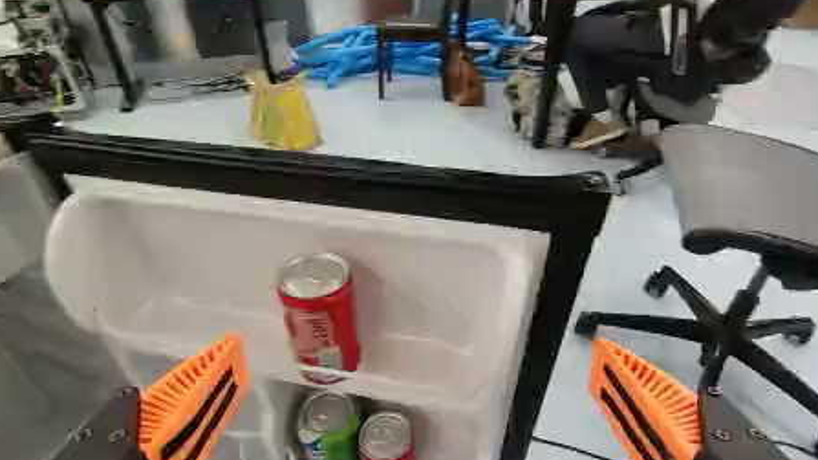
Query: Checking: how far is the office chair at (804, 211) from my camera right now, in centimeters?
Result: 75.5 centimeters.
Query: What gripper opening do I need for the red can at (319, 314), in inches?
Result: 2.2 inches.
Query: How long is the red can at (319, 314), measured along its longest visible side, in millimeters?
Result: 95 millimeters.
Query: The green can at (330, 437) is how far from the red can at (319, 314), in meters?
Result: 0.176 meters.
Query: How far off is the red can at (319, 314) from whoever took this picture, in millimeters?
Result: 331 millimeters.
